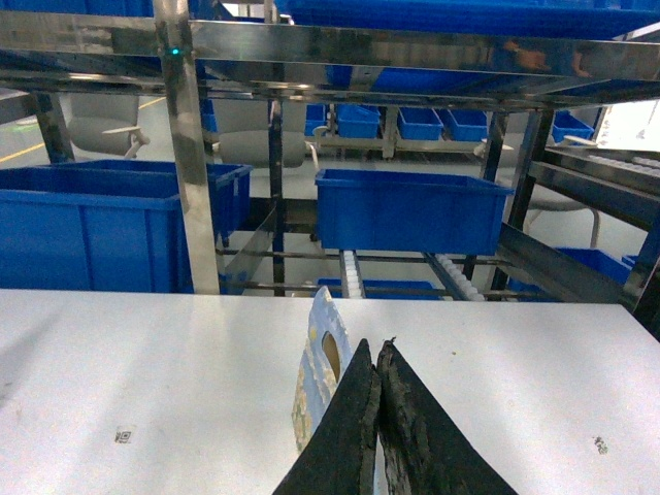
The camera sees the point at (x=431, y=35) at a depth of 42.9 centimeters.
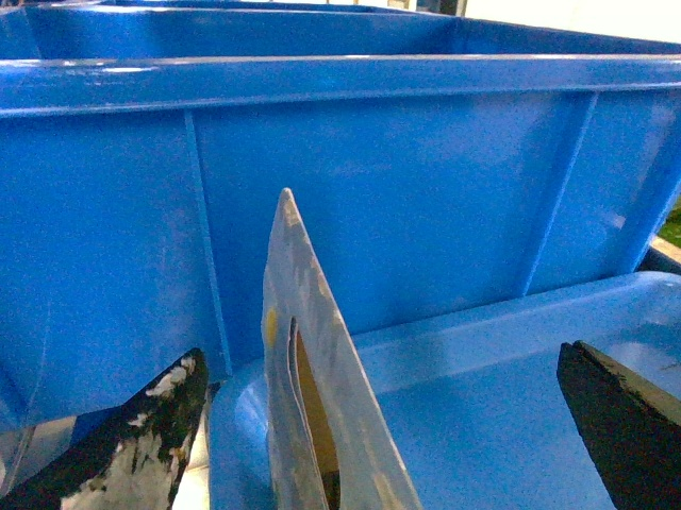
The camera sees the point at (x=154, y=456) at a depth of 7.6 centimeters.
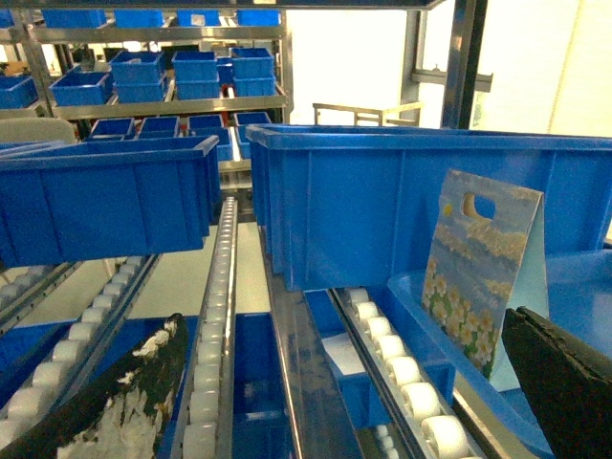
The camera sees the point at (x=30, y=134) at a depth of 146.3 centimeters.
